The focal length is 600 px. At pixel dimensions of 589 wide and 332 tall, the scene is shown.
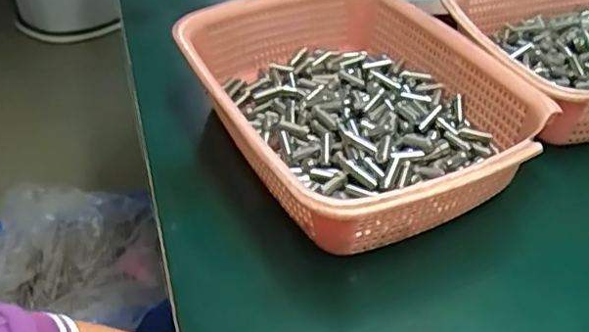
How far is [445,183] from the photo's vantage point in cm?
35.6

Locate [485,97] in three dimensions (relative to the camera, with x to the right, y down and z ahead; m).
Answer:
(0.160, -0.057, 0.484)

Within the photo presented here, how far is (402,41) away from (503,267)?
25.2 centimetres

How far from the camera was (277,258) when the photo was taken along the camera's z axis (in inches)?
16.51

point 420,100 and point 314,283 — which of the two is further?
point 420,100

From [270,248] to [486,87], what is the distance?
221 millimetres

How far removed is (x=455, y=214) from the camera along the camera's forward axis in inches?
16.58

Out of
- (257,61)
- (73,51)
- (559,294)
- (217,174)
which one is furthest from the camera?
(73,51)

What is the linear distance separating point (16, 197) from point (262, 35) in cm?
82.9

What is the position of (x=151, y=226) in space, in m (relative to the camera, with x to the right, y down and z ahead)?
(-0.275, 0.116, 1.202)

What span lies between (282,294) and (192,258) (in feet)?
0.226

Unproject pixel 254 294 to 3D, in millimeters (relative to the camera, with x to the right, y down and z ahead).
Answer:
(-25, 84, 406)

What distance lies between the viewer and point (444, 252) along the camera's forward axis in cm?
40.3

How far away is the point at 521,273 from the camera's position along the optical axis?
15.12 inches

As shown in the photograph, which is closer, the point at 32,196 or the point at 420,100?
the point at 420,100

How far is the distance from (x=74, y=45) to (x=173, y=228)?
6.498ft

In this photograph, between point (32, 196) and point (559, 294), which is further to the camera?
point (32, 196)

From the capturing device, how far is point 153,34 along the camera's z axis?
67.4 centimetres

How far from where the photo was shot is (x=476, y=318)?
1.204ft

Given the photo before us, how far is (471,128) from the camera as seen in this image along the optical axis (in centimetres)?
47.7

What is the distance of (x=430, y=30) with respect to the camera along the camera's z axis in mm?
523

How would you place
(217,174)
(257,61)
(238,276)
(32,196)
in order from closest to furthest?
(238,276) → (217,174) → (257,61) → (32,196)

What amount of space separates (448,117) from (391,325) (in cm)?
18.8
